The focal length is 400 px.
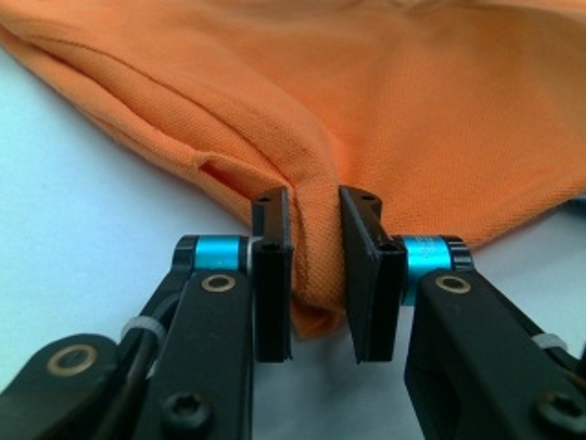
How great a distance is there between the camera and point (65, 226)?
115 millimetres

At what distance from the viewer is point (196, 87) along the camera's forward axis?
0.130 metres

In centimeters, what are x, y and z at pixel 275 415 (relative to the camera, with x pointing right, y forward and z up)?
(-0.4, 8.7, -4.3)

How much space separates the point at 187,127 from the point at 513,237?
103 mm

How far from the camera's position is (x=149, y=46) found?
164mm

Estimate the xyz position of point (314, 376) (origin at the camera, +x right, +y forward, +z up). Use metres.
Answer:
(0.005, 0.093, -0.037)

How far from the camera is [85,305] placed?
0.099 m

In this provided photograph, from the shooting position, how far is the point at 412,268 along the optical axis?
7.9 centimetres

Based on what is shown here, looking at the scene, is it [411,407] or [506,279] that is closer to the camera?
[411,407]

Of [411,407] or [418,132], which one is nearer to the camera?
[411,407]

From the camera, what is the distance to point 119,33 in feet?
0.547

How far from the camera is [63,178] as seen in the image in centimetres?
12.8

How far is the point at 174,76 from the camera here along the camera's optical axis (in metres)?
0.138

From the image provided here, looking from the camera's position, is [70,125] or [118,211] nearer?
[118,211]

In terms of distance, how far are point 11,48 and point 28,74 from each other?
0.053 feet

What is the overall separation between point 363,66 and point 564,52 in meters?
0.096

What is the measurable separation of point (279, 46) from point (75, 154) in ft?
0.311

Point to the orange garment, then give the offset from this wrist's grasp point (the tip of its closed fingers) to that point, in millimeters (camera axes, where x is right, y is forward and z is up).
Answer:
[442,110], offset (50, 40, 43)
